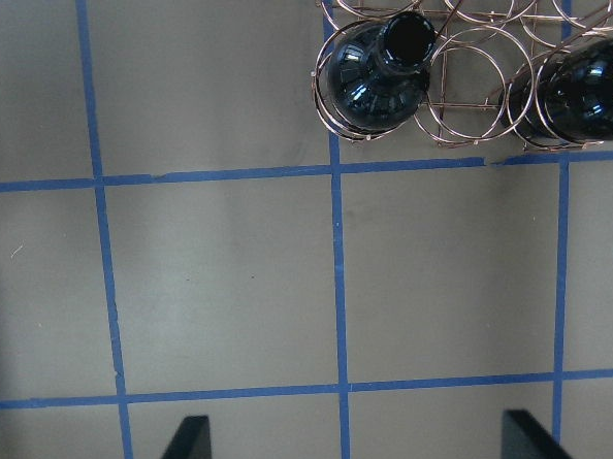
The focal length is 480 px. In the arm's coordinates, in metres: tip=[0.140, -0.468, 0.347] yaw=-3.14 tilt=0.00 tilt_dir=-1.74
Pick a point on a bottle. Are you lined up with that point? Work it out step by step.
Bottle: at (590, 93)
Spot straight below the gripper: (329, 272)
Offset right in the image ≈ 0.178 m
Offset up in the image ≈ 0.146 m
Image right, in the arm's axes = (cos(yaw), sin(yaw)) = (cos(-3.14), sin(-3.14)) = (-1.000, -0.002)
Image up, in the arm's axes = (-sin(yaw), cos(yaw)) = (0.002, -1.000)
Move = offset right × image right + offset up × image up = 0.178 × (-1.000, -0.002) + 0.146 × (0.002, -1.000) = (-0.178, -0.146) m
New position = tip + move = (0.140, -0.468) + (-0.178, -0.146) = (-0.038, -0.614) m
Distance to move = √((-0.178)² + (-0.146)²) = 0.230 m
Lined up (within 0.02 m)? 0.230 ≥ 0.02, so no
